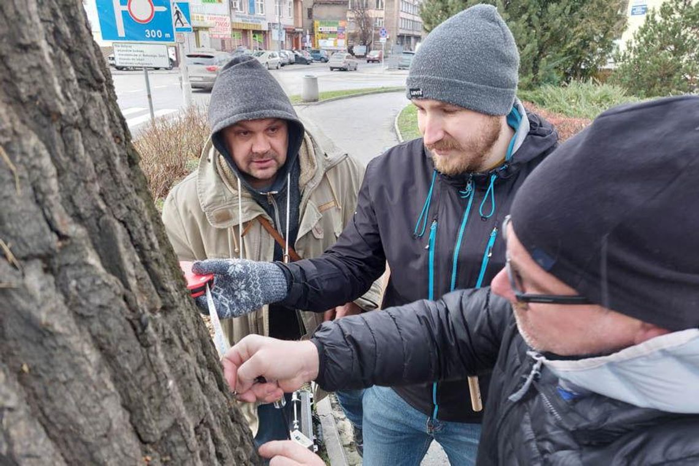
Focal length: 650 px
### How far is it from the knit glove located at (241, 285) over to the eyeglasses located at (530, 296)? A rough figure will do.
530 millimetres.

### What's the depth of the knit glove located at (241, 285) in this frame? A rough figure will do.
1112 millimetres.

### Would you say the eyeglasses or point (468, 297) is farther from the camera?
Point (468, 297).

